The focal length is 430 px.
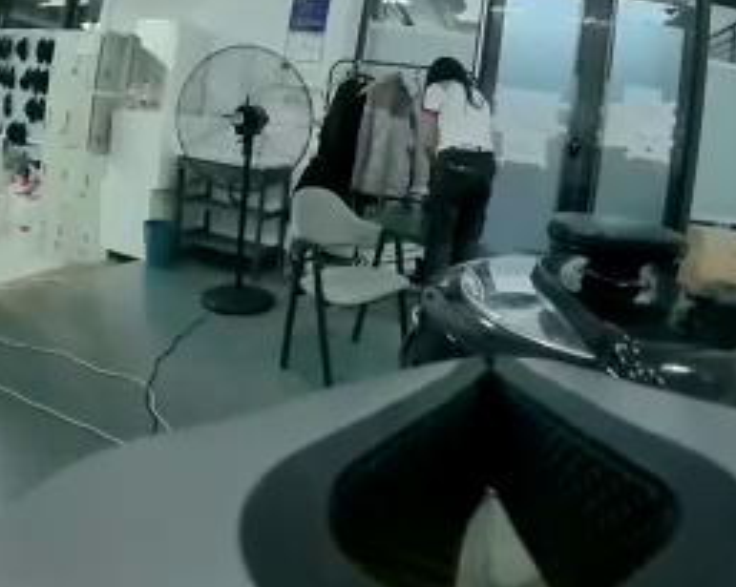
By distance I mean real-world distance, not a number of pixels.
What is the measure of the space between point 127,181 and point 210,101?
104.2cm

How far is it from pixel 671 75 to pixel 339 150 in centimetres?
242.3

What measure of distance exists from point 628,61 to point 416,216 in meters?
1.93

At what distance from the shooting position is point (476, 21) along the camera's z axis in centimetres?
255.8

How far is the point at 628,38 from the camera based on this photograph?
2.28m

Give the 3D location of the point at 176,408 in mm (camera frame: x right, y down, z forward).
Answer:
(-699, 434, 1655)

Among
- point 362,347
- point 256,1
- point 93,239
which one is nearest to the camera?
point 362,347

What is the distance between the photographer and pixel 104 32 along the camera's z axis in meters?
2.63

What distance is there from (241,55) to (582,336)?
2.46 metres

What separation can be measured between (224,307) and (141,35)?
2.10 metres

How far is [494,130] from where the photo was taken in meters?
2.80

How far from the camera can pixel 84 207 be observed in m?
3.14

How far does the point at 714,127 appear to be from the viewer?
232.6cm

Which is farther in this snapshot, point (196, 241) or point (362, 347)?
point (196, 241)

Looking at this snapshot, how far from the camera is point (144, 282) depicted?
272.1 cm

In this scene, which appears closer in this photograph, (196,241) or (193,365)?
(193,365)

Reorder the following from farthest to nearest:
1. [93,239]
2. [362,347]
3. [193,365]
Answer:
[93,239]
[362,347]
[193,365]

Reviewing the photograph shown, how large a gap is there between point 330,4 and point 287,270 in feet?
6.20

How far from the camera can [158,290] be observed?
262.5cm

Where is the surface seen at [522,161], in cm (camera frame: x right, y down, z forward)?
(107.5, -90.1, 281.7)

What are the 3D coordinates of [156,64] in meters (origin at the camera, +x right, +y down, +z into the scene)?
(-1.622, -1.523, 2.824)

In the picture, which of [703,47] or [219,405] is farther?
[703,47]

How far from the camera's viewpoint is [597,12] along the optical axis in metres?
2.28
